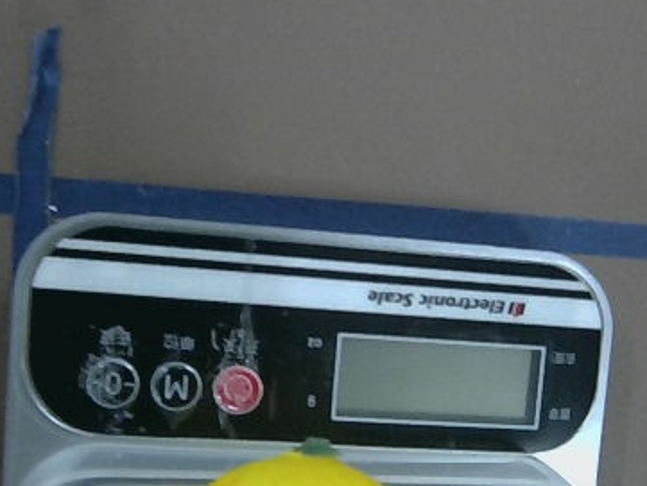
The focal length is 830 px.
In this image, the depth of the spot at pixel (599,130) is roughly twenty-four centimetres.
The camera sees the spot at pixel (552,243) at a depth of twenty-three centimetres.
distance from the spot at pixel (215,176) to the spot at pixel (407,4) is roughly seven centimetres
The photo places the spot at pixel (407,4) at a depth of twenty-two centimetres.
Measured in 3D, the distance from the spot at pixel (300,72) to the spot at pixel (552,243) is eight centimetres.
